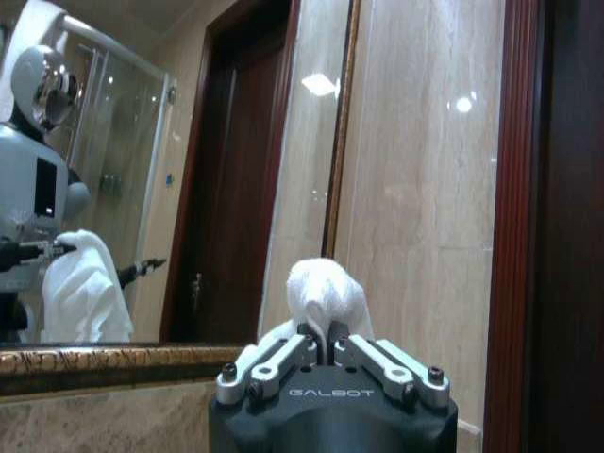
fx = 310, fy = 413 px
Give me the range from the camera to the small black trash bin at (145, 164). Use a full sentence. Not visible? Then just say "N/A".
N/A

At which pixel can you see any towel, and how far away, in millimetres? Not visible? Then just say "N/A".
(326, 290), 195 mm

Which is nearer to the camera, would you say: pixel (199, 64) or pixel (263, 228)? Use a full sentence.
Between pixel (263, 228) and pixel (199, 64), the nearer to the camera turns out to be pixel (263, 228).

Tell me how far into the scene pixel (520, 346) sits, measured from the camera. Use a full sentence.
The distance between the lens and pixel (520, 346) is 591 mm.

